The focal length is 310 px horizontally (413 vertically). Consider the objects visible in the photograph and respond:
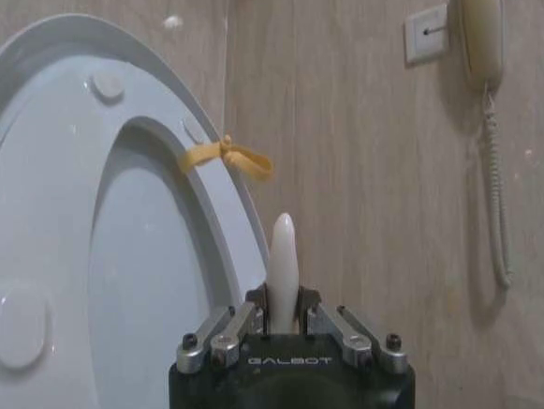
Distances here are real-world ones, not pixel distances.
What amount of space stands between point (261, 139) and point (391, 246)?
16.88 inches

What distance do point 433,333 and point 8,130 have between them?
701mm

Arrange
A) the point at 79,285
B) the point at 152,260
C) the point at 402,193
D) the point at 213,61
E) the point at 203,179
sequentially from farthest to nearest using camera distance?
the point at 213,61, the point at 402,193, the point at 203,179, the point at 152,260, the point at 79,285

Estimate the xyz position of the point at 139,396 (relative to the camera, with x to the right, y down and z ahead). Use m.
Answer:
(-0.133, 0.145, 0.305)

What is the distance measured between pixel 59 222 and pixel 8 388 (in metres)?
0.093

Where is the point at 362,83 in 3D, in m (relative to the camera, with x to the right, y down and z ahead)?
(0.229, -0.228, 0.766)

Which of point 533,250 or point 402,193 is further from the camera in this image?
point 402,193

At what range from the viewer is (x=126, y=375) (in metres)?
0.297

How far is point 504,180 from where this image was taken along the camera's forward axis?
58.5 cm

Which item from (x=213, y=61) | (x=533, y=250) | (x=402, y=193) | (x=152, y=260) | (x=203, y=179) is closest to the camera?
(x=152, y=260)

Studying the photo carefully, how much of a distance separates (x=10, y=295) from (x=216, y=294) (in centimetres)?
26.4

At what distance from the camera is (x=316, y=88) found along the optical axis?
831 millimetres

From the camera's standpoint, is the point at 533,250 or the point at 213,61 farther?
the point at 213,61

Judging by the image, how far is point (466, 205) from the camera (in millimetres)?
615

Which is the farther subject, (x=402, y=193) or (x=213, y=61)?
(x=213, y=61)

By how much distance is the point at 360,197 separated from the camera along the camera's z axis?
2.404 feet

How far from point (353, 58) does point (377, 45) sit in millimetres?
63

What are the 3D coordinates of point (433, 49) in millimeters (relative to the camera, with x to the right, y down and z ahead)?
(365, -262, 681)

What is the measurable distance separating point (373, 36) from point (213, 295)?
2.069ft

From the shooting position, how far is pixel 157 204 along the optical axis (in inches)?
15.14

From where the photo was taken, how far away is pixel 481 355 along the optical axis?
0.574 meters

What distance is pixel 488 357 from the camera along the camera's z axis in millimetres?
569

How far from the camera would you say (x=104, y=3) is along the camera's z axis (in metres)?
0.633
